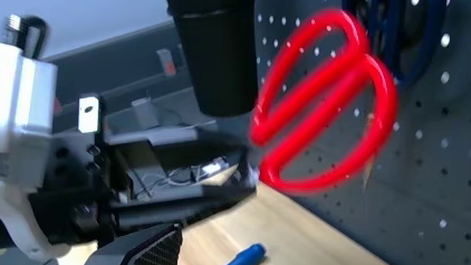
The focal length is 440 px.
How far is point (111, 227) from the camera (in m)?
0.22
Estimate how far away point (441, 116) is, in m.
0.29
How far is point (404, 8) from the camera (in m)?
0.26
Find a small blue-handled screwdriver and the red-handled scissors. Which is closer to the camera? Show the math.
Small blue-handled screwdriver: at (250, 257), depth ≈ 48.1 cm
Red-handled scissors: at (354, 56), depth ≈ 19.4 cm
Compare the depths: 19.4 < 48.1
Closer to the camera: red-handled scissors
